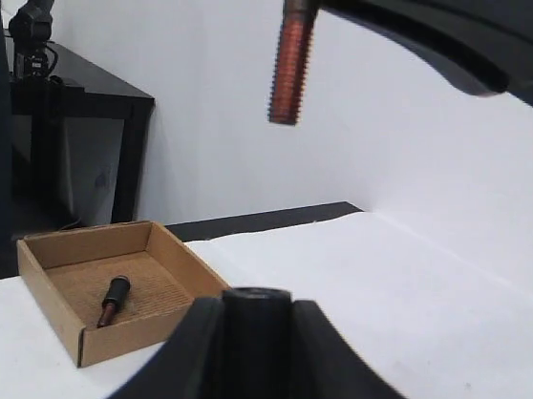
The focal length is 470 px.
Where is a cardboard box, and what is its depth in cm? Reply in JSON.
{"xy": [136, 329], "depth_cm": 40.7}
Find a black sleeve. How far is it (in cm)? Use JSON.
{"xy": [254, 383], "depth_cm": 10.6}
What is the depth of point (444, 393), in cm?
45.7
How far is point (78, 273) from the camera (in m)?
0.503
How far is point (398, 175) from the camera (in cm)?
84.9
